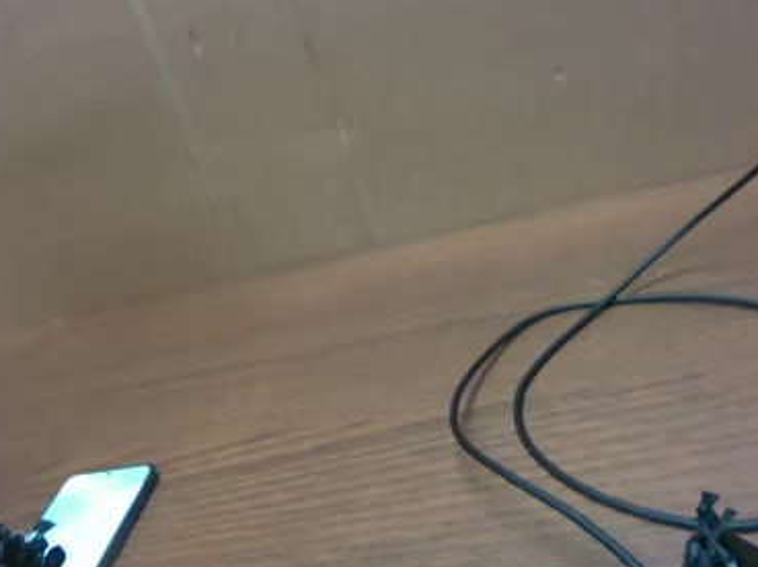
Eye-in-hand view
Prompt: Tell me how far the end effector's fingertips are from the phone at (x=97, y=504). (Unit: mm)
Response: 396 millimetres

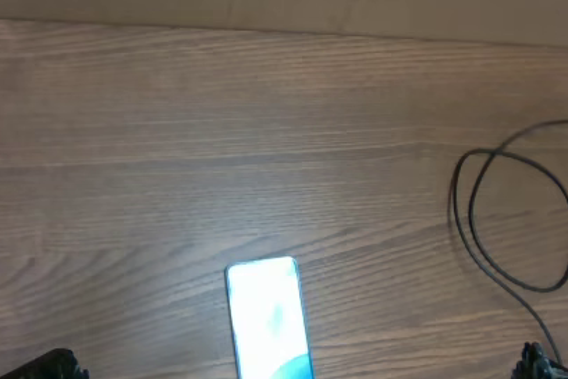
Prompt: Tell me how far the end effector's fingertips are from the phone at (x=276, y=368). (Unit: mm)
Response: 385 millimetres

